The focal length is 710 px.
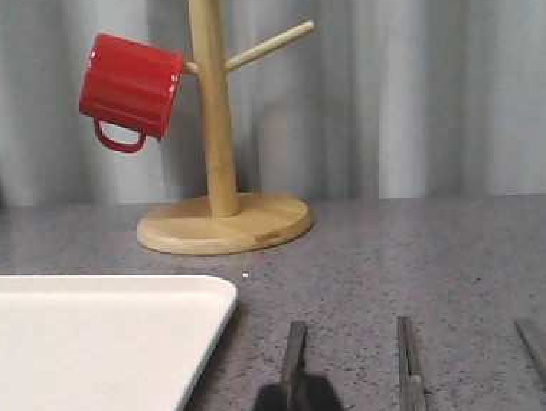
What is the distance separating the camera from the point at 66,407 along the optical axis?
34.1 centimetres

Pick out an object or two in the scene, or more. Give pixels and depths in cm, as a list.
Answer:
- chopsticks (412, 407): 32.1 cm
- fork (294, 346): 38.8 cm

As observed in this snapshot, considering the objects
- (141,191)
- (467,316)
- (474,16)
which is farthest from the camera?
(141,191)

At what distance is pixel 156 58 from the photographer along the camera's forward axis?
53.8cm

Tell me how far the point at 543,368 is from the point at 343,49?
38.7 cm

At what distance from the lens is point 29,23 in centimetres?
69.1

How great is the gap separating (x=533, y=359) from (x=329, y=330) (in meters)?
0.111

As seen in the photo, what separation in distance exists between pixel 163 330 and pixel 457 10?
395 mm

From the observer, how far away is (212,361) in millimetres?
379

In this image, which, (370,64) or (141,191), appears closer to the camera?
(370,64)

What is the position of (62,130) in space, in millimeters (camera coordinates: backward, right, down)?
(-720, -211, -75)

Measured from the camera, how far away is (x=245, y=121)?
68.3cm

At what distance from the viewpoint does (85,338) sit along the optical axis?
413 mm

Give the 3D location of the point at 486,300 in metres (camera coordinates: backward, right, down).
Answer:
(-0.432, 0.131, 0.058)

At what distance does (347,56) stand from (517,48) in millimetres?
148

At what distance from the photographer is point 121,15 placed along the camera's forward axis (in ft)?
2.171

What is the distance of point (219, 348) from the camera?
0.393m

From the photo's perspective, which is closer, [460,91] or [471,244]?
[471,244]
